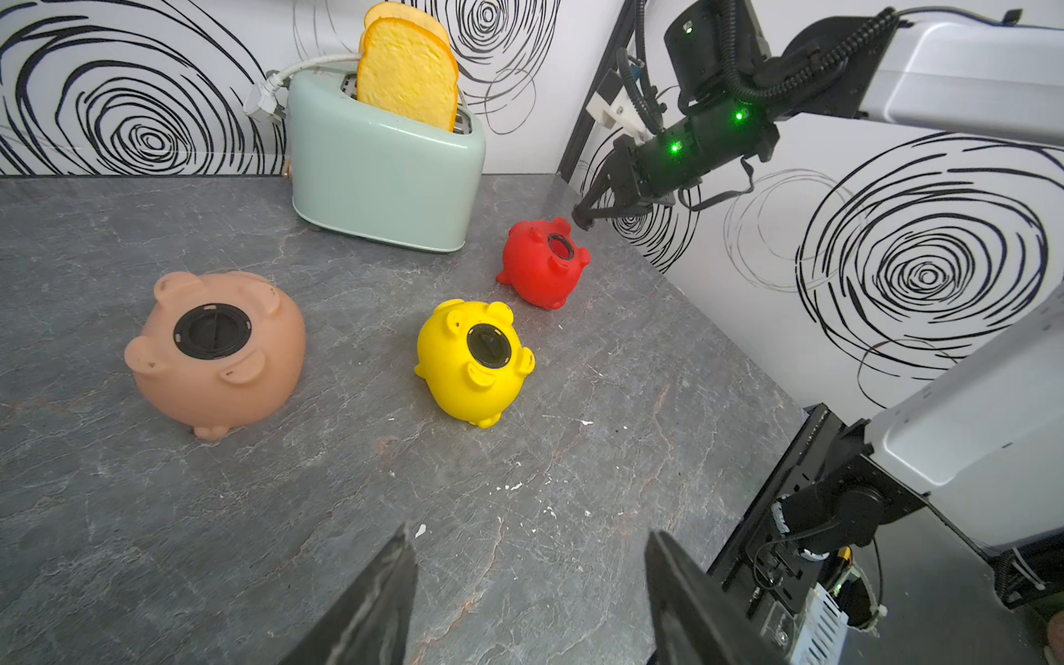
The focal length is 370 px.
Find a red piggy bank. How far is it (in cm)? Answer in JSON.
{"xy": [545, 261], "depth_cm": 49.3}
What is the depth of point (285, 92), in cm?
42.3
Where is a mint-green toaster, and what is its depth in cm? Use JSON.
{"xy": [385, 176], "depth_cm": 44.7}
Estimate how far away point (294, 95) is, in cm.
40.0
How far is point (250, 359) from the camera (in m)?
0.263
